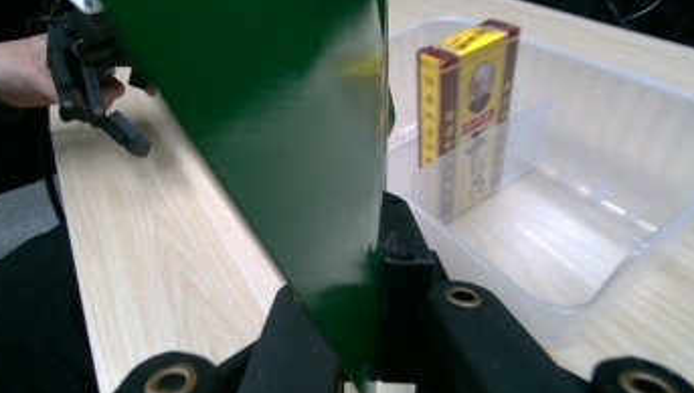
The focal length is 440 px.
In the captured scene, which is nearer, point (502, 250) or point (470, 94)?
point (470, 94)

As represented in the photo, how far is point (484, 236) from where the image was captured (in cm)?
31.0

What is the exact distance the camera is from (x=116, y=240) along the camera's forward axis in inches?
13.37

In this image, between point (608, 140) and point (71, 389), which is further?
point (71, 389)

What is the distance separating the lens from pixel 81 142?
45.1 cm

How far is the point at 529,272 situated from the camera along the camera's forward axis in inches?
11.22

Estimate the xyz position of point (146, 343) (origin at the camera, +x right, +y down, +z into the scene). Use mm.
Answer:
(-127, 93, 271)

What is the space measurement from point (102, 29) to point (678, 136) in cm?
41.4

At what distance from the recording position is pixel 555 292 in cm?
27.3

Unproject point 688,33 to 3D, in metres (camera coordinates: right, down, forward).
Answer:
(1.131, -0.542, 1.525)

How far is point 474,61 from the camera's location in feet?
0.813

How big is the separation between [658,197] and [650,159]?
2.5 centimetres

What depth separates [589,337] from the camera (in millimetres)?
252

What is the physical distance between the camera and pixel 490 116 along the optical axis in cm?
28.3

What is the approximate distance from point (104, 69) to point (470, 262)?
33.4 centimetres

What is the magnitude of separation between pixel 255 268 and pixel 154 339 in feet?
0.258

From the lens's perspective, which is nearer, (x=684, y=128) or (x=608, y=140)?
(x=684, y=128)
